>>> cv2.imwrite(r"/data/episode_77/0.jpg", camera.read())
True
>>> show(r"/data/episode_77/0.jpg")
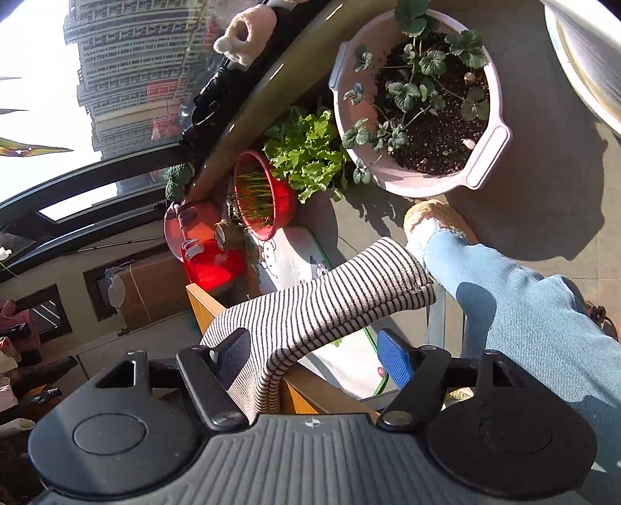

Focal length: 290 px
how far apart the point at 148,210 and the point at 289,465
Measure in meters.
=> 2.57 m
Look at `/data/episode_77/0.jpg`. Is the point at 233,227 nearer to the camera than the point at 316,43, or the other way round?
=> The point at 316,43
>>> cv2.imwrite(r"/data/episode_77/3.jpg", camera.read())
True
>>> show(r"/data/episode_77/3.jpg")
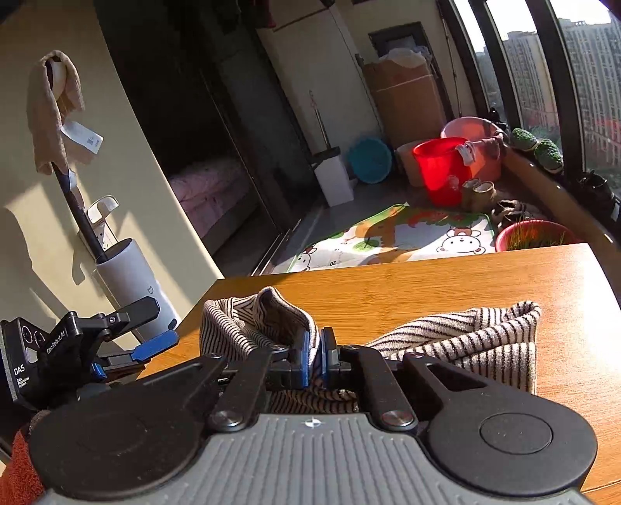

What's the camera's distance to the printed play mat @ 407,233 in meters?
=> 1.40 m
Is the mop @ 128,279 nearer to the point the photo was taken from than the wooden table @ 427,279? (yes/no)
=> No
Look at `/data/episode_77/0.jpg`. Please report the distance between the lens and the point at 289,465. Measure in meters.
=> 0.05 m
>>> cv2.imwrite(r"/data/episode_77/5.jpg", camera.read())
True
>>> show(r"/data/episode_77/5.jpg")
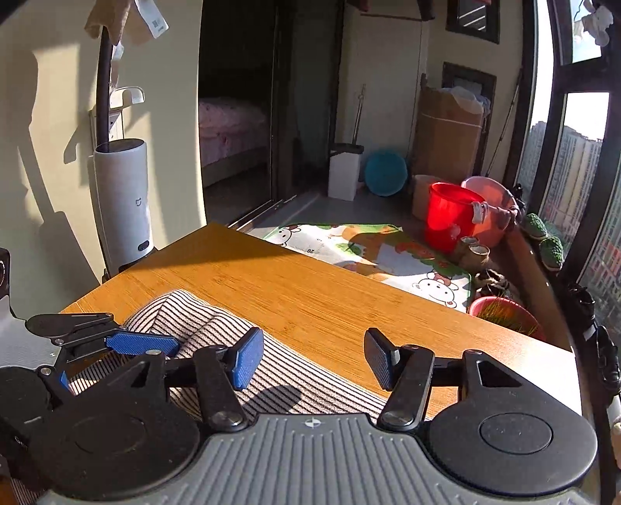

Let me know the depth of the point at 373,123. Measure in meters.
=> 2.09 m
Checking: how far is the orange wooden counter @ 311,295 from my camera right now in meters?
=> 0.34 m
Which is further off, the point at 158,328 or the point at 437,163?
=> The point at 437,163
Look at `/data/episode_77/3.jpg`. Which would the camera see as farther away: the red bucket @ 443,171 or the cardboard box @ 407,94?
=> The cardboard box
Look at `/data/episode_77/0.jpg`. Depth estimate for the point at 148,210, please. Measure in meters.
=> 2.15 m
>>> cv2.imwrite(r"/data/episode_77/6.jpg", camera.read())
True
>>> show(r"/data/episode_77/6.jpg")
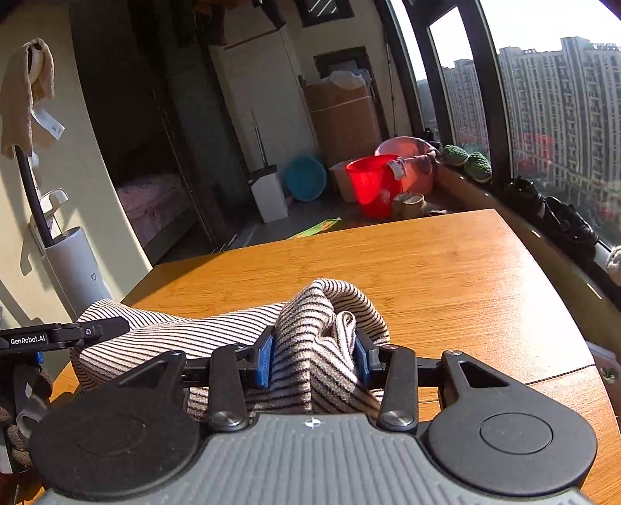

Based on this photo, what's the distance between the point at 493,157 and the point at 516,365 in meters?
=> 1.23 m
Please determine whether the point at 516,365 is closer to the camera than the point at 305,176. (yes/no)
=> Yes
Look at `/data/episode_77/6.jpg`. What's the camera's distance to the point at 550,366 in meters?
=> 0.14 m
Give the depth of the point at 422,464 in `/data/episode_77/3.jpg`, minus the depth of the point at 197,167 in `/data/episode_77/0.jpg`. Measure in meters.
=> -1.22 m
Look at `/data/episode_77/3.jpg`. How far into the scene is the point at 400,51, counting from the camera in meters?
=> 1.56 m
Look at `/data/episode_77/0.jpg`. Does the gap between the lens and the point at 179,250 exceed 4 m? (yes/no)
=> No
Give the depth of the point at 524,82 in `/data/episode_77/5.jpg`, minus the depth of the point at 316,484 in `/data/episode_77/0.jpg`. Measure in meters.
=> 1.39 m
